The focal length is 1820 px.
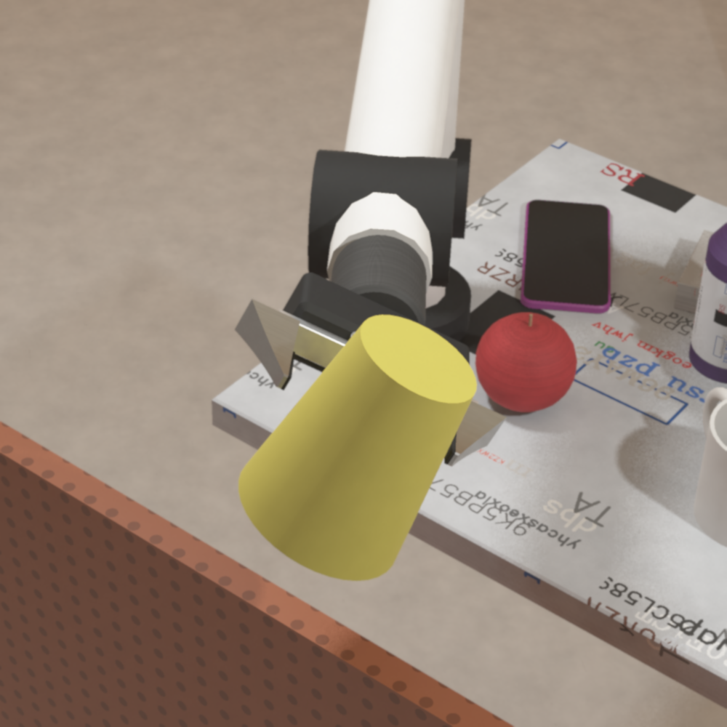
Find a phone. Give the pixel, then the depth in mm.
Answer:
(566,256), 1568 mm

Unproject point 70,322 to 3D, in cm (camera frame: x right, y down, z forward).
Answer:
(-46.9, -6.6, 291.2)

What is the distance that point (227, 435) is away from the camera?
271.0 cm

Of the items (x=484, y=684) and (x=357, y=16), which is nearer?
(x=484, y=684)

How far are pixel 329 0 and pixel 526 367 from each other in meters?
2.534

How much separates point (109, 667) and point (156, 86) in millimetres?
2472

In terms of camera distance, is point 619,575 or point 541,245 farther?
point 541,245

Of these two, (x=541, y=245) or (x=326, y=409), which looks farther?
(x=541, y=245)

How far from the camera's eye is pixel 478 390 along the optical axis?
4.716 ft

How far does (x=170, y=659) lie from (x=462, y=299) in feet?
1.606

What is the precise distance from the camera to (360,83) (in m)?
1.152

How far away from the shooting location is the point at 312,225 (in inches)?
42.15

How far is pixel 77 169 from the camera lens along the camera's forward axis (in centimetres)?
326.0

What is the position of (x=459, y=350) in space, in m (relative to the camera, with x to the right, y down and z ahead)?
(0.052, -0.007, 0.983)

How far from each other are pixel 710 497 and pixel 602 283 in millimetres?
295

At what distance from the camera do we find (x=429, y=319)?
145.0 centimetres

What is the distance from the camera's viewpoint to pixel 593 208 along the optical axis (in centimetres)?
162.7

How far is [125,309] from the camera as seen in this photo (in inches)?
115.84
